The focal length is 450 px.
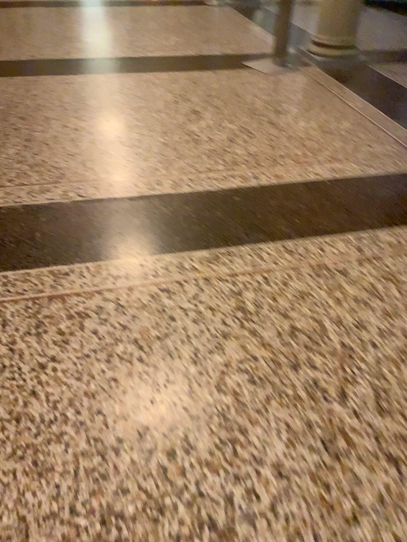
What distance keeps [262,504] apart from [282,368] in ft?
1.50

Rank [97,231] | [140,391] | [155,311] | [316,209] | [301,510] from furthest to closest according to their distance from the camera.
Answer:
[316,209] > [97,231] > [155,311] > [140,391] > [301,510]

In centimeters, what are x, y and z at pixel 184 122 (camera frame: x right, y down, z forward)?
(-13, -104, 329)

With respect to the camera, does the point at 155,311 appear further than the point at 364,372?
Yes

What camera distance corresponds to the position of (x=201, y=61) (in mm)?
4625

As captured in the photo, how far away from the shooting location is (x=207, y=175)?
262 centimetres

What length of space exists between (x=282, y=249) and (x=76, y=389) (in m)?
1.11

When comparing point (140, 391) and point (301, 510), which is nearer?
point (301, 510)

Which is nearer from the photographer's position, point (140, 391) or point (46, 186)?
point (140, 391)

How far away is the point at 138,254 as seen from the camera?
1.99 metres

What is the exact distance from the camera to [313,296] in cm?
182

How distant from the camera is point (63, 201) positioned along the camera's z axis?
233cm

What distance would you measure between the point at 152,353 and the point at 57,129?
84.1 inches

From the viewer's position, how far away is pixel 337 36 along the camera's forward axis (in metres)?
4.35

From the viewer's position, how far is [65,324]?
1646 millimetres

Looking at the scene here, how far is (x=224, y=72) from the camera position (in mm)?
4441

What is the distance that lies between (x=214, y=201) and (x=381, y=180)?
1.06 meters

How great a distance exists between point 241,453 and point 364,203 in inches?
65.0

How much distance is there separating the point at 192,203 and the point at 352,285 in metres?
0.92

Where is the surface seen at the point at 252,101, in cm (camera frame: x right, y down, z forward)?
(41, -135, 373)

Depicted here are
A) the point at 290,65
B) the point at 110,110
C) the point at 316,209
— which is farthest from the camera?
the point at 290,65

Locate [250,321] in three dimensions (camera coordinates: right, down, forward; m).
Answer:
(0.18, 0.21, 1.69)

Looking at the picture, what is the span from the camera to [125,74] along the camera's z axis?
14.1 ft
